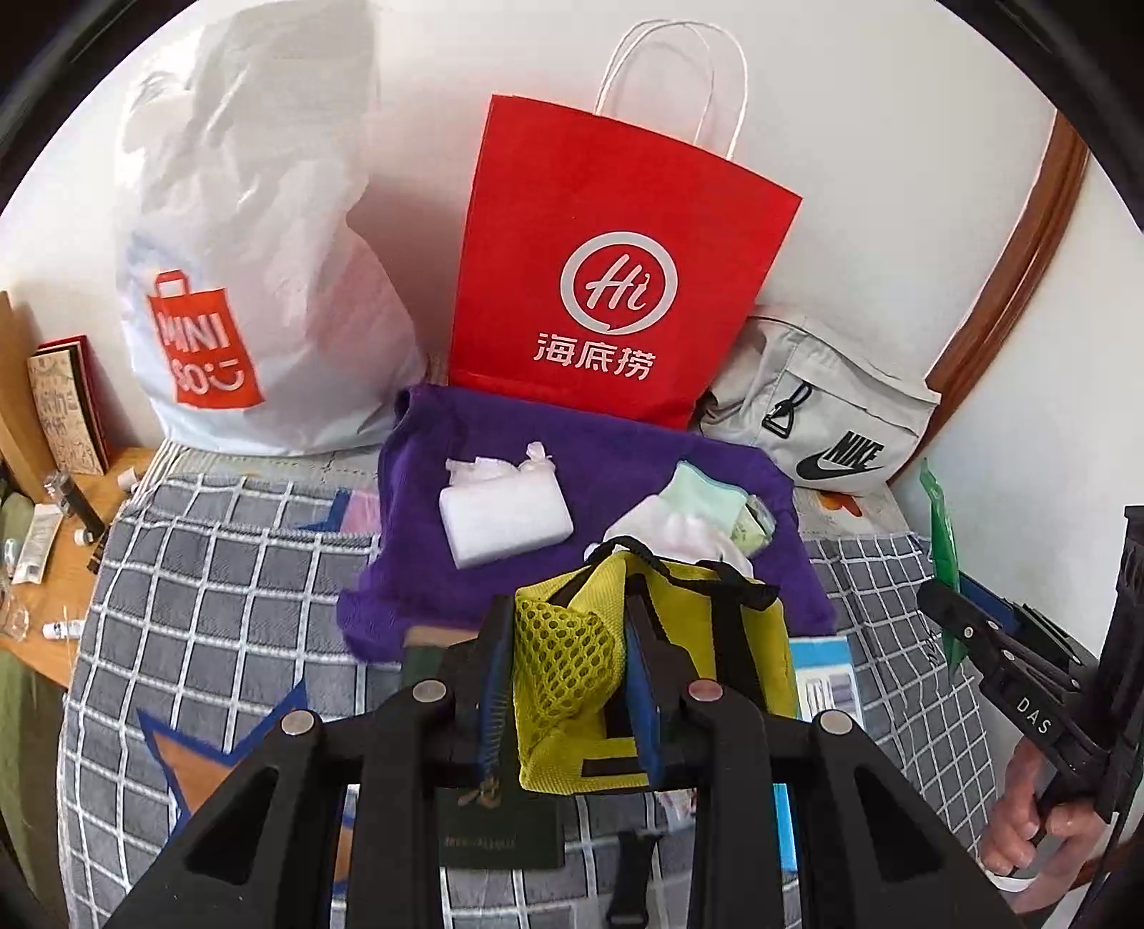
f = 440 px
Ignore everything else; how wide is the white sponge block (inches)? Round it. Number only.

3

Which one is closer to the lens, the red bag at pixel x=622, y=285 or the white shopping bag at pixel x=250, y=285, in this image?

white shopping bag

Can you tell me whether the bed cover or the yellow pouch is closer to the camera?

yellow pouch

